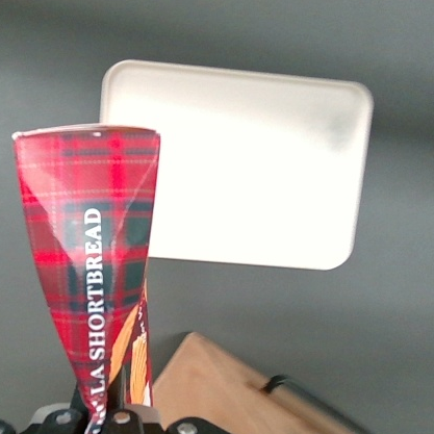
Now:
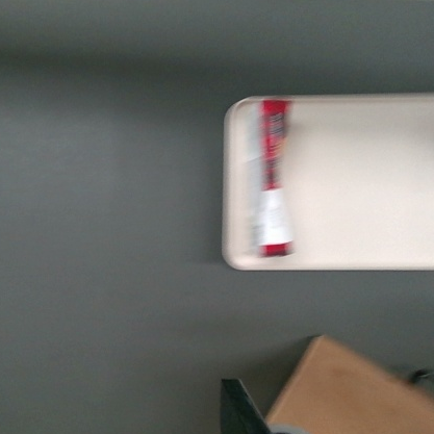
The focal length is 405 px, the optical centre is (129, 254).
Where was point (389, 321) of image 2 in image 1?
[267, 321]
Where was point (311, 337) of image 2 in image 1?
[184, 334]
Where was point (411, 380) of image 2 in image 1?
[268, 386]
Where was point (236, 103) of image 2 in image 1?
[115, 65]
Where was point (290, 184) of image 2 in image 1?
[171, 163]
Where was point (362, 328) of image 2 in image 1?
[239, 327]
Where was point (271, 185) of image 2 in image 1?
hidden
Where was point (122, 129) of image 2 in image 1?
out of view
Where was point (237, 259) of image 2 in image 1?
hidden
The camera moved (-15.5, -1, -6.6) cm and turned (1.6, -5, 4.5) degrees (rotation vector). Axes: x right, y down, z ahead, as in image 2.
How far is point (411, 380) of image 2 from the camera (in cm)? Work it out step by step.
Same point in image 1: (268, 386)
Lens distortion: small
Corrected for the turn = (268, 386) rotated by (-1.6, 5, -4.5) degrees = (321, 390)
Parallax in x = 321 - 411 = -90 px
Pixels from centre = 321 - 129 = 192 px
Depth = (focal length × move right - pixels from centre × move ahead) / parallax = (405 × (-15.5) - 192 × (-6.6)) / (-90) = (-6277.5 - (-1267.2)) / (-90) = -5010.3 / (-90) = 55.7 cm
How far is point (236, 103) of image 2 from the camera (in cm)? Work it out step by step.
Same point in image 1: (115, 65)
Lens distortion: small
Corrected for the turn = (115, 65) rotated by (-1.6, 5, -4.5) degrees = (136, 79)
Parallax in x = 136 - 236 = -100 px
Pixels from centre = 136 - 129 = 7 px
Depth = (focal length × move right - pixels from centre × move ahead) / parallax = (405 × (-15.5) - 7 × (-6.6)) / (-100) = (-6277.5 - (-46.2)) / (-100) = -6231.3 / (-100) = 62.3 cm
